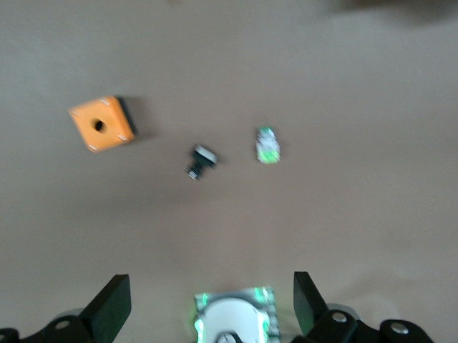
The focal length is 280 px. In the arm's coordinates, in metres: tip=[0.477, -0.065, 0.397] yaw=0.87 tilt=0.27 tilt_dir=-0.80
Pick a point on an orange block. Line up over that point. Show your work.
Orange block: at (101, 121)
Spot straight below the gripper: (230, 133)
Error right in the picture ≈ -0.222 m
Error up in the picture ≈ 0.040 m
Picture right, in the arm's axes = (cos(yaw), sin(yaw)) = (cos(0.87), sin(0.87)) = (0.645, 0.764)
Picture up, in the arm's axes = (-sin(yaw), cos(yaw)) = (-0.764, 0.645)
Move = error right × picture right + error up × picture up = -0.222 × (0.645, 0.764) + 0.040 × (-0.764, 0.645) = (-0.174, -0.144) m
Target = tip + move = (0.477, -0.065) + (-0.174, -0.144) = (0.303, -0.209) m
Distance to move = √((-0.174)² + (-0.144)²) = 0.226 m
Lined up to begin with (within 0.02 m)? 0.226 ≥ 0.02, so no
